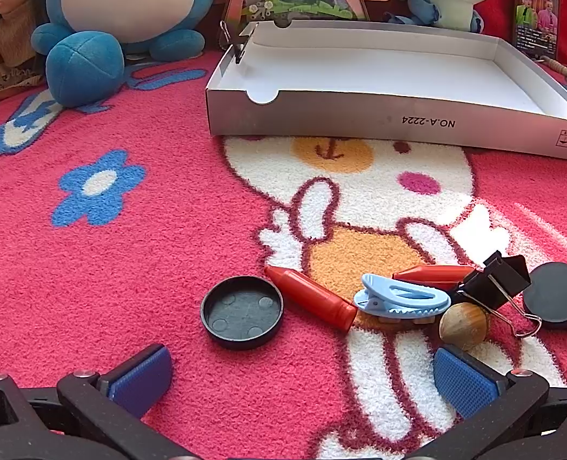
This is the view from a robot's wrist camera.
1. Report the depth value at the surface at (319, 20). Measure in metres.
0.415 meters
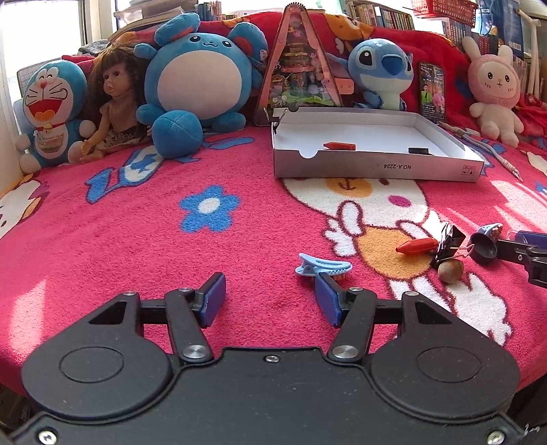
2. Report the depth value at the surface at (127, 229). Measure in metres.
0.225 meters
